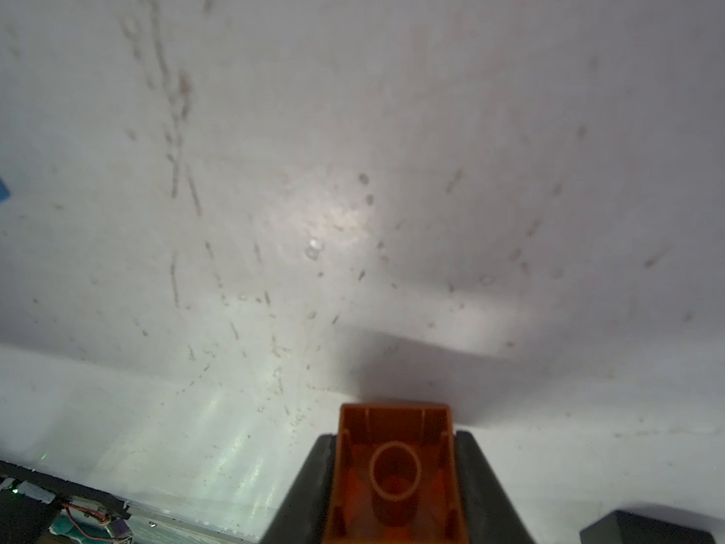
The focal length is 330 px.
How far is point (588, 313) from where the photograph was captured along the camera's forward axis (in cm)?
6.0

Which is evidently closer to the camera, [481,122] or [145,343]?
[481,122]

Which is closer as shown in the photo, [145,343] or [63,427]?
[145,343]

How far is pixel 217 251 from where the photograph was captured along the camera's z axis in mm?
77

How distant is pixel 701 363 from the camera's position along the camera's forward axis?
60 millimetres

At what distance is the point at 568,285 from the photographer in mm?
58

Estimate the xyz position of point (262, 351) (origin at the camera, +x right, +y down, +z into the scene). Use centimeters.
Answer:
(-2.9, 2.2, 10.1)

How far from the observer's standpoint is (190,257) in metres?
0.081

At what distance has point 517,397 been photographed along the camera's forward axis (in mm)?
84

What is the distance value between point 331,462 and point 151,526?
54.1 centimetres

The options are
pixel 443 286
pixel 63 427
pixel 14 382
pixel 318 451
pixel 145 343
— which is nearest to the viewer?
pixel 443 286

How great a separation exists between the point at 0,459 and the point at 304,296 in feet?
1.612

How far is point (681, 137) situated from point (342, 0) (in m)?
0.046

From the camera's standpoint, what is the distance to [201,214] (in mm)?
71

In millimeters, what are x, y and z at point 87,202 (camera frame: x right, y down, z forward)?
(-60, -14, 78)

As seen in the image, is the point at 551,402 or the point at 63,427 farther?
the point at 63,427

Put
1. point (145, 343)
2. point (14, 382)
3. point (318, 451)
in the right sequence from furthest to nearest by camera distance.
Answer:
1. point (14, 382)
2. point (145, 343)
3. point (318, 451)

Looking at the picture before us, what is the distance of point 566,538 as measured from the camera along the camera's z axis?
0.140 meters

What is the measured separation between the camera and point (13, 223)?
90 mm

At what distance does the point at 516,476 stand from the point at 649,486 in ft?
0.127

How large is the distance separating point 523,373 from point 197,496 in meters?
0.284

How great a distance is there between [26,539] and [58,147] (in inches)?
20.53

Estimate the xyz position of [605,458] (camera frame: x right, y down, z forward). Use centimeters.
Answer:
(7.1, 5.1, 9.1)
